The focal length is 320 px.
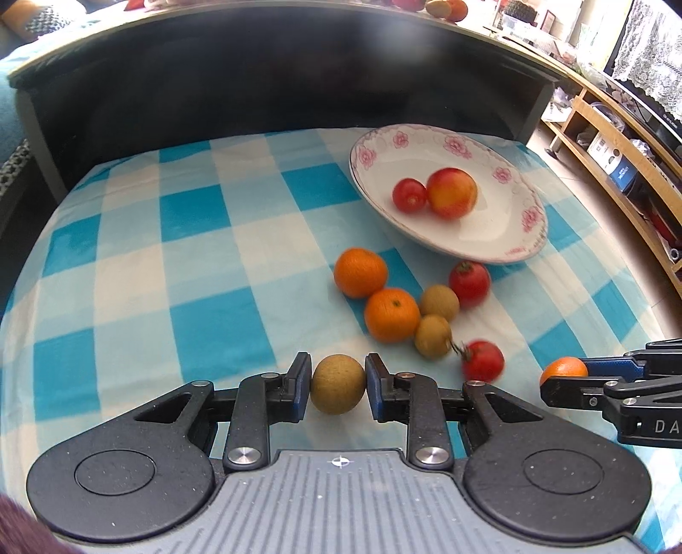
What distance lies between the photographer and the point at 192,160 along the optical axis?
0.267 meters

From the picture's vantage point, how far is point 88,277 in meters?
0.178

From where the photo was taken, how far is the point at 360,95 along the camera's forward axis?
0.288m

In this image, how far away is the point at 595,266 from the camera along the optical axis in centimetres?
25.7

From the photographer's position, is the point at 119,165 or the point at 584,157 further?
the point at 584,157

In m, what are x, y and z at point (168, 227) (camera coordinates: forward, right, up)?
(0.216, -0.132, 0.046)

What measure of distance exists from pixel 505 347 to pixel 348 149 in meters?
0.236

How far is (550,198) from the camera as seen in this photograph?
0.309 metres

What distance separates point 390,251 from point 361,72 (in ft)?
0.621

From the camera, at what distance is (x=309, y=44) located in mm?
224

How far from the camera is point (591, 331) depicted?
0.705 feet

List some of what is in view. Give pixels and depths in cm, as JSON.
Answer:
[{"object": "dark panel", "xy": [277, 85], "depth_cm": 25.6}, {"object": "flowered white plate", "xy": [489, 221], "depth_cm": 26.2}, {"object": "brown longan", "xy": [338, 390], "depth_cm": 13.6}, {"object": "blue checked cloth", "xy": [170, 255], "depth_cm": 20.2}]

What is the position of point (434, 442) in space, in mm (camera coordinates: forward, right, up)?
(63, 21, -34)

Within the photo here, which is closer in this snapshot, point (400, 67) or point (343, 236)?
point (343, 236)

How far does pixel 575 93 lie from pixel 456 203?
1362 millimetres

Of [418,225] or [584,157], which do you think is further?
[584,157]

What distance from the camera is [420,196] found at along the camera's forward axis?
0.237 m

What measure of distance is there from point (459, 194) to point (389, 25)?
0.176 metres
